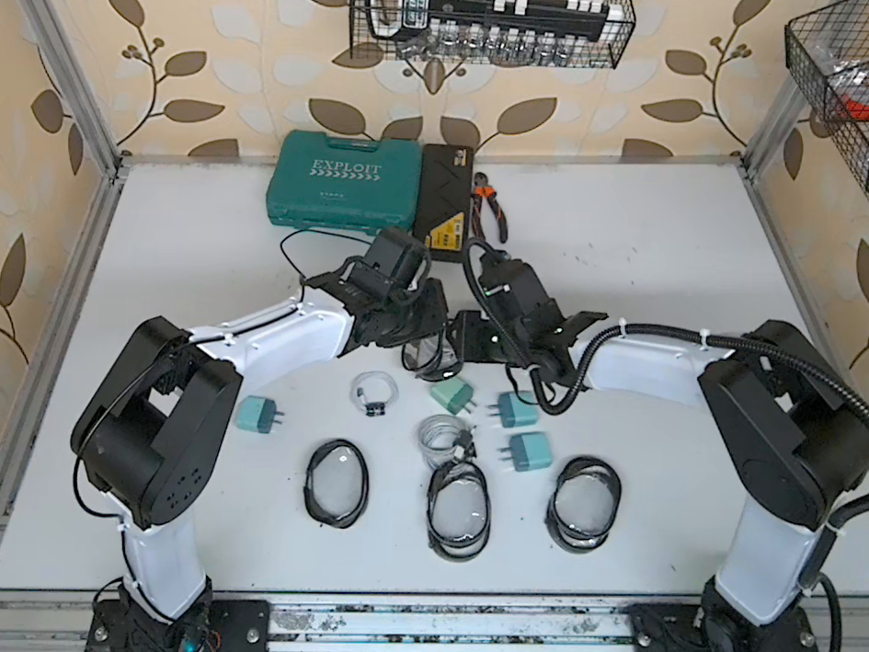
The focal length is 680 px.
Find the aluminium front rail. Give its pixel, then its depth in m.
(458, 635), 0.769 m
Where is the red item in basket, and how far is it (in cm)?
(851, 108), 82.7 cm
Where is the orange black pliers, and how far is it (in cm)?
(482, 190), 117.3 cm
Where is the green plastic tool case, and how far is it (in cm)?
(317, 177), 114.2 cm
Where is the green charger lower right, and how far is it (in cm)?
(530, 451), 87.5 cm
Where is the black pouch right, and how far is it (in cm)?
(578, 513), 83.4 cm
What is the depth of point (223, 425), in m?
0.499
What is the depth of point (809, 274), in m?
1.126
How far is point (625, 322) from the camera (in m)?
0.640
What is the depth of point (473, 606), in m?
0.785
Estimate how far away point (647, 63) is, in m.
1.105
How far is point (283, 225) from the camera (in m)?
1.118
